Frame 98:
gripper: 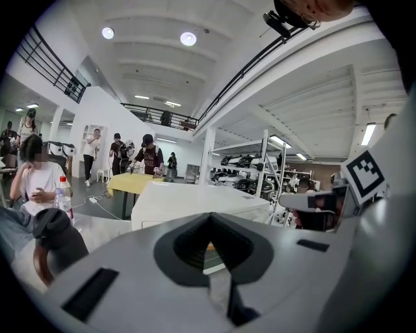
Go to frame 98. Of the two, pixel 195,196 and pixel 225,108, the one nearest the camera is pixel 195,196.
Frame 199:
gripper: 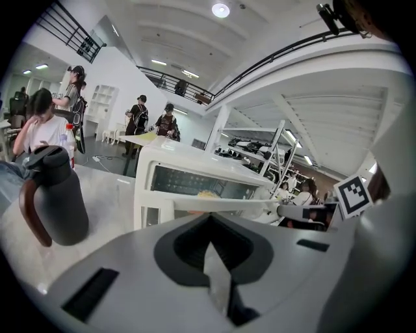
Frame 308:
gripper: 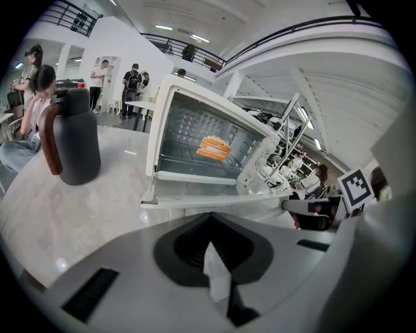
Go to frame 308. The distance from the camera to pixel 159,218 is 191 mm.
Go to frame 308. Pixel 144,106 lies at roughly 1128 mm from the camera.
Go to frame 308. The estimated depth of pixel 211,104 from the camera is 196 mm.
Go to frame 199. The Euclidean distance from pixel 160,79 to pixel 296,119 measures 5652 mm.
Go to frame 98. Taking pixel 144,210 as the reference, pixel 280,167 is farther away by 1414 mm.
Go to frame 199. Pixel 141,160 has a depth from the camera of 136 mm.
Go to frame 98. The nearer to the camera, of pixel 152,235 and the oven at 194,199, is pixel 152,235.
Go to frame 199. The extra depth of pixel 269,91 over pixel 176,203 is 1353 mm.
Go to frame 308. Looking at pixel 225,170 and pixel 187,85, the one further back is pixel 225,170.
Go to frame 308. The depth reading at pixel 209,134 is 310 mm.
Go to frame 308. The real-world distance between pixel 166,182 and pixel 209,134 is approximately 204 mm.
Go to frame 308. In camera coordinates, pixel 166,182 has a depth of 283 mm.
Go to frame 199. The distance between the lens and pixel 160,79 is 3467 mm.
